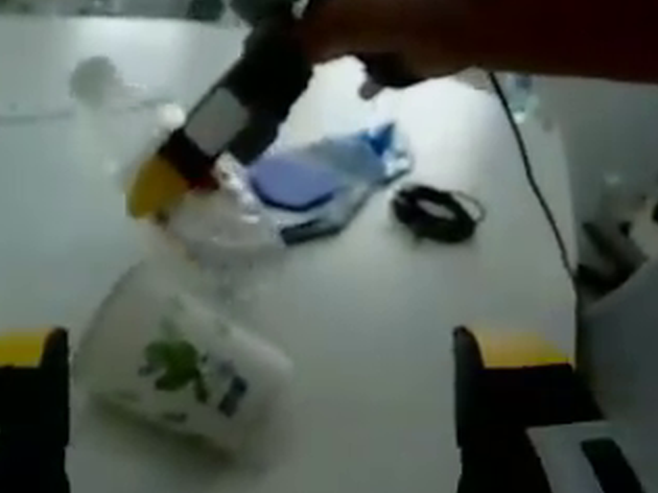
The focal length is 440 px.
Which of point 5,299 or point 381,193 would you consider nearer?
point 5,299

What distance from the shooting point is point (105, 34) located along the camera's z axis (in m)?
0.81

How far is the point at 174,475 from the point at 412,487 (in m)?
0.12

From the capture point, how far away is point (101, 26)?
2.864 feet

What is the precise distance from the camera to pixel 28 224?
266 millimetres

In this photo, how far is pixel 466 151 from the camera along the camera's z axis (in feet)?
2.70

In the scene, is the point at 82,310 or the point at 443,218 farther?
the point at 443,218

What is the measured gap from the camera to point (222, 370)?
17.3 centimetres

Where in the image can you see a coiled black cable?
(437, 209)

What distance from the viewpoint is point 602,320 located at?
1.220ft

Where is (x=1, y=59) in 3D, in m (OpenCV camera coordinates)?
(-0.501, -0.265, 0.497)

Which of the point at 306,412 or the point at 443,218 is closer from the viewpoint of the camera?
the point at 306,412

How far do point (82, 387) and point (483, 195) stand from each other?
0.58 m

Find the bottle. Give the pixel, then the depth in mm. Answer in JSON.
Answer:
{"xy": [228, 228], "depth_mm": 261}

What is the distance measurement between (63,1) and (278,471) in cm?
277.2

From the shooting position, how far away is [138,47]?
0.78m

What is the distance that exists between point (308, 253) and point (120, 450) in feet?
0.74

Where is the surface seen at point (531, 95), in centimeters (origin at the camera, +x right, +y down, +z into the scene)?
(82.5, -54.7, 156.2)

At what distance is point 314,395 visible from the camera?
0.810 ft
